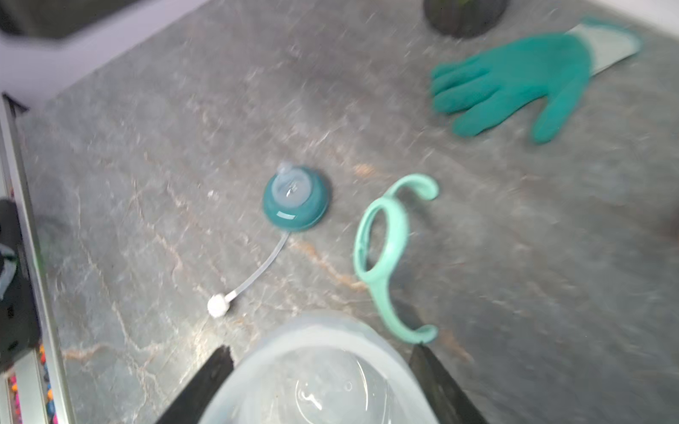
the teal nipple collar at <295, 203> vs the spot at <255, 90> closest: teal nipple collar at <295, 203>
nearer to lens (the spot at <194, 15> / the thin white straw at <220, 305>): thin white straw at <220, 305>
range to the spot at <455, 165> (m): 0.303
depth at the spot at <321, 82> (m): 0.364
distance from camera to the spot at <472, 172> (m): 0.298
